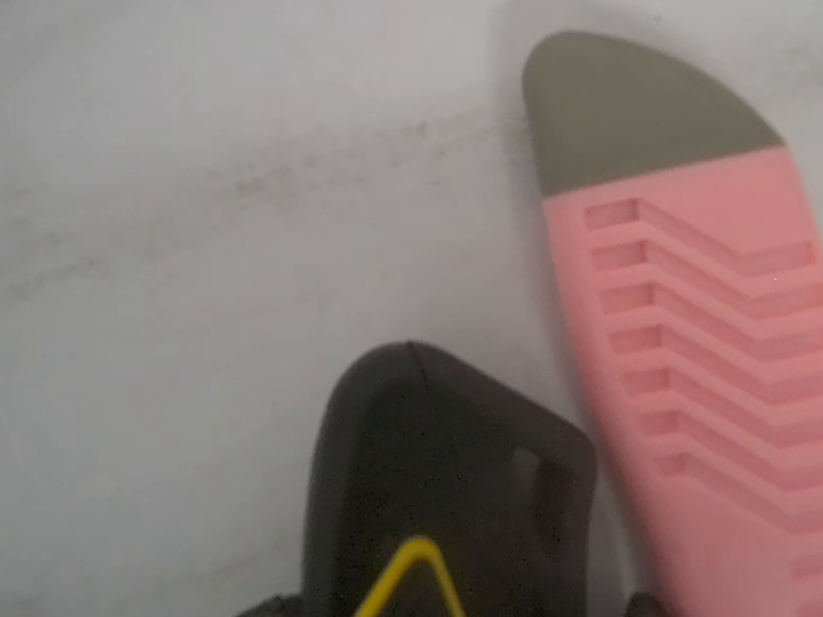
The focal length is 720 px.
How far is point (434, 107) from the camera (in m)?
0.10
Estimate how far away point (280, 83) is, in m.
0.10
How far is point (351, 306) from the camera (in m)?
0.10
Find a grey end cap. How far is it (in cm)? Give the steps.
Position in the image: (628, 112)
Edges: (634, 42), (662, 168)
Apparent size = √((662 − 634)² + (168 − 42)²) = 129 px
Real size ≈ 1.8 cm
Depth = focal length × real size ÷ apparent size = 720 × 1.8 ÷ 129 = 10.0 cm
